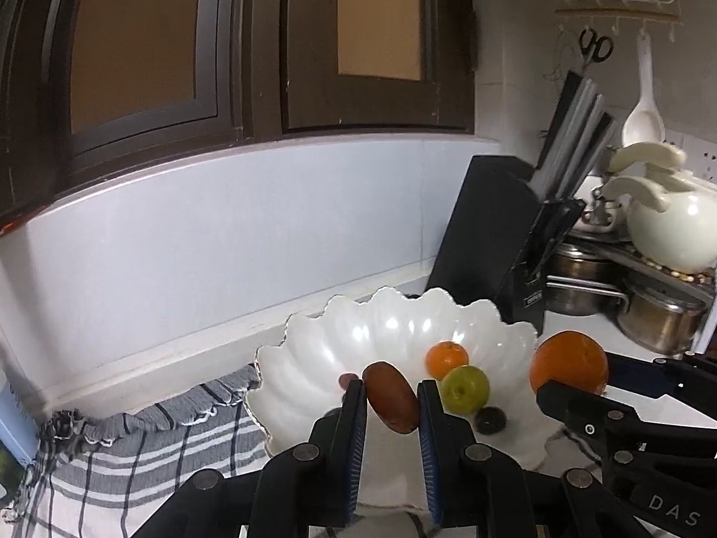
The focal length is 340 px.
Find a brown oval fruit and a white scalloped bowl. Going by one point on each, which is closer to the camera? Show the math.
Brown oval fruit: pixel (391, 396), depth ≈ 11.9 cm
White scalloped bowl: pixel (309, 354), depth ≈ 35.0 cm
Compare the depths: 11.9 < 35.0
Closer: brown oval fruit
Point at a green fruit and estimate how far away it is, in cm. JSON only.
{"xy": [466, 389], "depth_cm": 29.2}
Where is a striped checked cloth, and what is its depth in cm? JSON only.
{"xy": [140, 457], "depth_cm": 24.6}
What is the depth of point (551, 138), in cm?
26.0
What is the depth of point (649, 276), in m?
0.367
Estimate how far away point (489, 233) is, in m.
0.363
